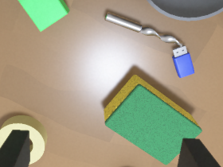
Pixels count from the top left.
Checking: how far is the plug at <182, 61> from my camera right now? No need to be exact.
About 29 cm.
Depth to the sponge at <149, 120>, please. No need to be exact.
About 29 cm.
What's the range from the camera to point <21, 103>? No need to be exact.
About 31 cm.
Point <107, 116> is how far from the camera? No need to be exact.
About 29 cm.
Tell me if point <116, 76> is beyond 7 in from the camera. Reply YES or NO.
YES.
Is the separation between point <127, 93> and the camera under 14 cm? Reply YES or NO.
NO.
